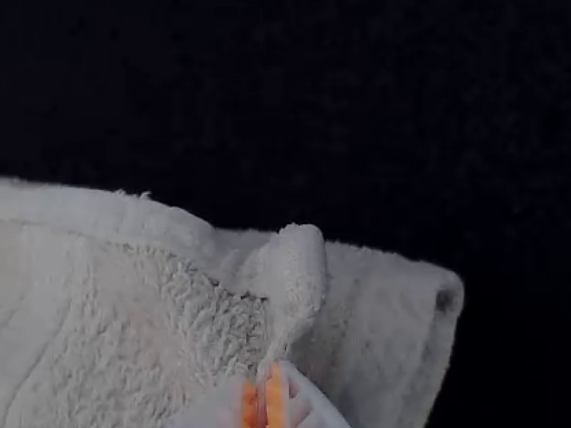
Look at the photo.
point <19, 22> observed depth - 29.6 cm
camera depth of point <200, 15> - 24.5 cm
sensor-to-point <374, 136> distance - 20.4 cm
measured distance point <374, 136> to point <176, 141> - 6.7 cm
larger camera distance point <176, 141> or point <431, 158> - Point <176, 141>
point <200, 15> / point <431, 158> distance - 9.8 cm
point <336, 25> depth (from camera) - 21.9 cm
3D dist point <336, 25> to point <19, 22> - 15.1 cm
